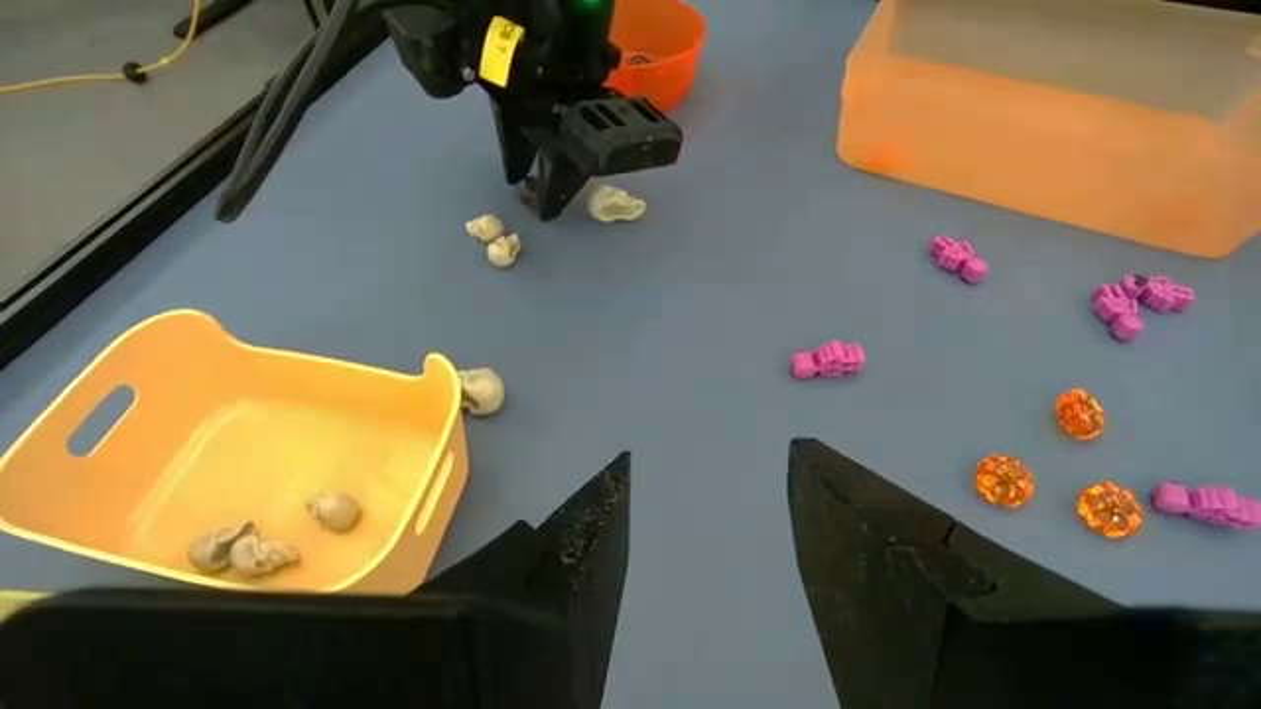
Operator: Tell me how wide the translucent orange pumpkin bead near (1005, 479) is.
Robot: roughly 2.4 cm
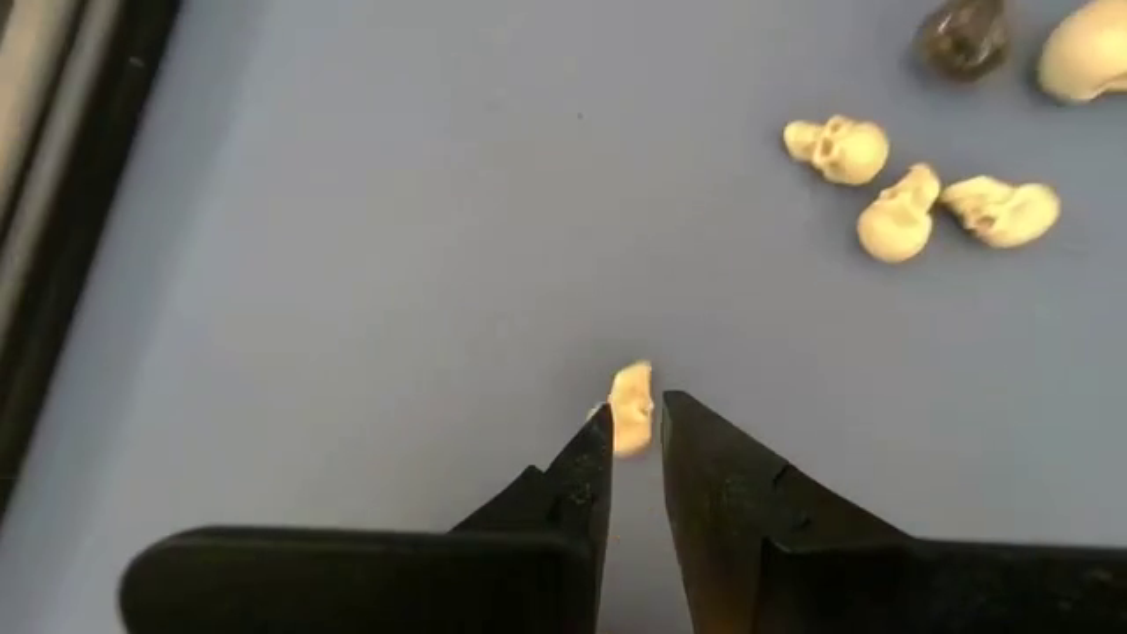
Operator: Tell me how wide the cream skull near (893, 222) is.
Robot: roughly 1.6 cm
